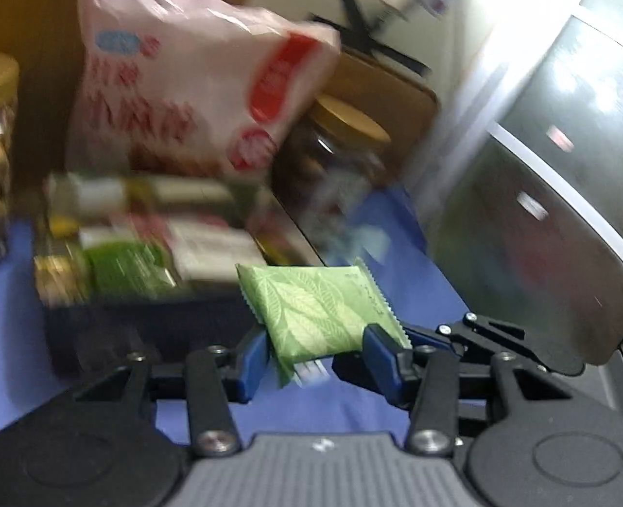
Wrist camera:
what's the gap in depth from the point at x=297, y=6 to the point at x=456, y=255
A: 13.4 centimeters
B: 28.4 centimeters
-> B
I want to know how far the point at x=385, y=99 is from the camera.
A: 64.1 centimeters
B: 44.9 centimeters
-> B
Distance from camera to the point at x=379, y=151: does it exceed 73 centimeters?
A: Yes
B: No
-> B
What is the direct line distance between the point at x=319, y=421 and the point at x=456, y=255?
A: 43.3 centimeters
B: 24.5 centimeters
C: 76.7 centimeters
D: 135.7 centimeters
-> A
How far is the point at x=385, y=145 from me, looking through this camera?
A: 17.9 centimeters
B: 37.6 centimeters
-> B
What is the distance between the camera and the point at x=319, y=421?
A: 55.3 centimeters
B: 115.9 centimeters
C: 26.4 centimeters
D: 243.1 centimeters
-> C
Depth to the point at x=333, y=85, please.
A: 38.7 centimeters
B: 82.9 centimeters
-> A
